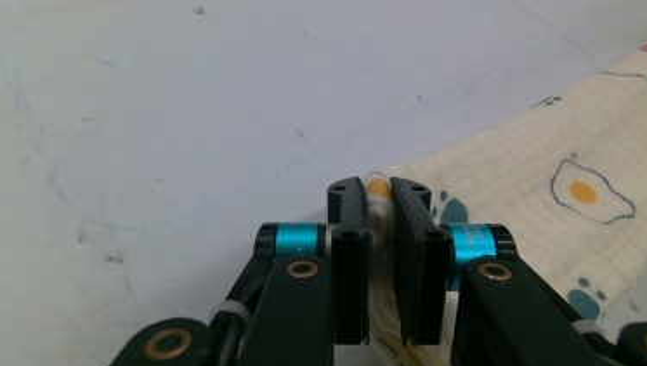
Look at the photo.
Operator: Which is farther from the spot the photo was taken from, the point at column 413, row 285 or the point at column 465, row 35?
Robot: The point at column 465, row 35.
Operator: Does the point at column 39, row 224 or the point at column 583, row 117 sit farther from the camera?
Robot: The point at column 583, row 117.
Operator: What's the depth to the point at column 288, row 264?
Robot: Around 7.2 centimetres.
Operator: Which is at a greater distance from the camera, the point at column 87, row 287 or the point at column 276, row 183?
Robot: The point at column 276, row 183.
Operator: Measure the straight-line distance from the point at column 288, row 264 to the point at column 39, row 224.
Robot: Around 10.8 centimetres.
